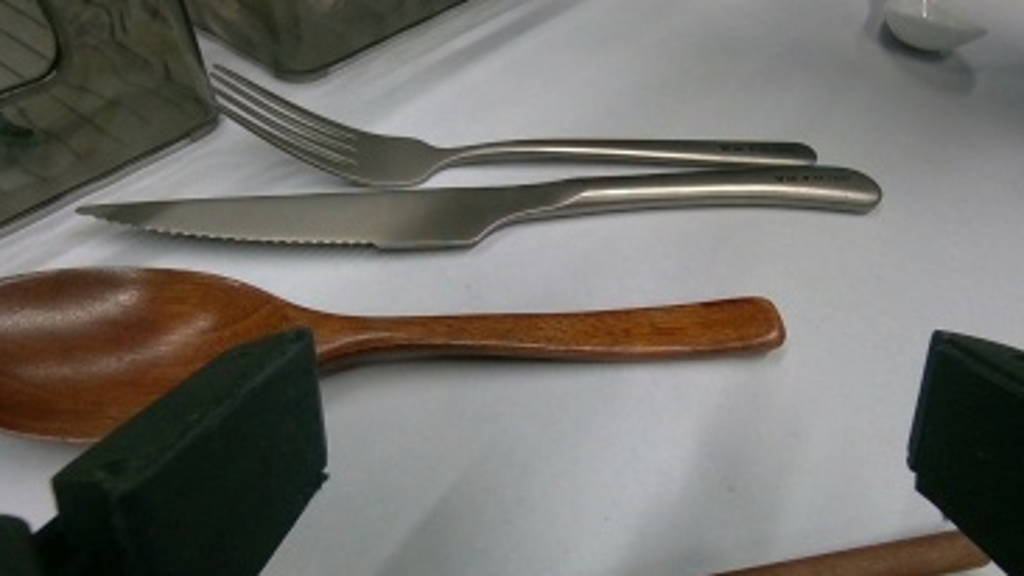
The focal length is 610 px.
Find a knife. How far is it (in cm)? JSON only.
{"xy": [404, 219], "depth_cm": 16.4}
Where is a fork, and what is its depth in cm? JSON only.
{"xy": [379, 160], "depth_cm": 18.0}
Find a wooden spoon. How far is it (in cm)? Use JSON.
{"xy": [90, 336], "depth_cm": 11.8}
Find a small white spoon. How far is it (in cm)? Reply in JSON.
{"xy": [930, 29], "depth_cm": 26.7}
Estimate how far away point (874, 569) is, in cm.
12.1
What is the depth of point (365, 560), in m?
0.113
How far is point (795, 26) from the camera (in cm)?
28.5
